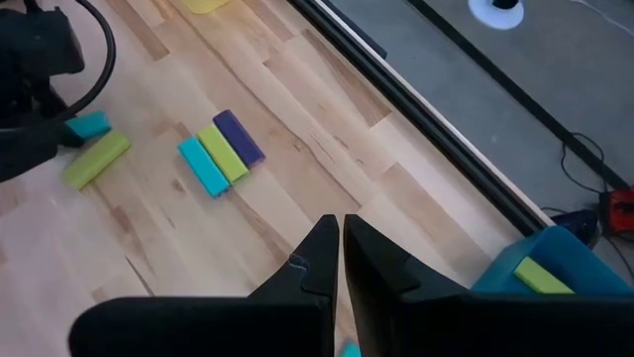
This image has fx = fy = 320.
Estimate the true distance between the blue tray at (x=511, y=266) and pixel (x=170, y=78). Round it.
=> around 44 centimeters
Can you tell how far the blue tray at (x=511, y=266) is from the camera? Round it.
=> around 30 centimeters
Would you say pixel (x=170, y=78) or pixel (x=89, y=214) is farther from the camera?
=> pixel (x=170, y=78)
how far away is pixel (x=399, y=236) from the camera in this shot
Round it.
=> around 37 centimeters
Camera distance of pixel (x=372, y=133)? Round it.
=> around 41 centimeters
What depth would a depth sensor at the camera report for pixel (x=146, y=56)? Round it.
=> around 42 centimeters
